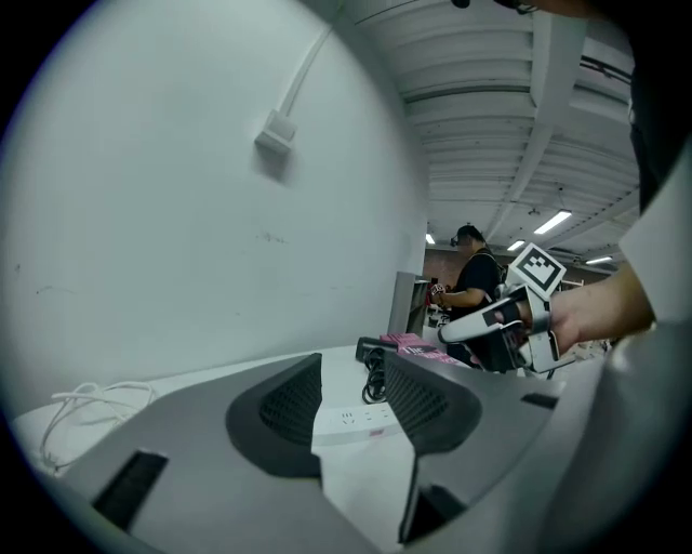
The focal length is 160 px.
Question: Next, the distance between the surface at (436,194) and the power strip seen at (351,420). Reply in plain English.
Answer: The segment joining the surface at (436,194) and the power strip seen at (351,420) has a length of 340.0 centimeters.

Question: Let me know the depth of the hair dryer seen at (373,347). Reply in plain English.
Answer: The camera depth at the hair dryer seen at (373,347) is 43.3 centimeters.

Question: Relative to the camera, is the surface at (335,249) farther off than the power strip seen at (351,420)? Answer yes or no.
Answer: Yes

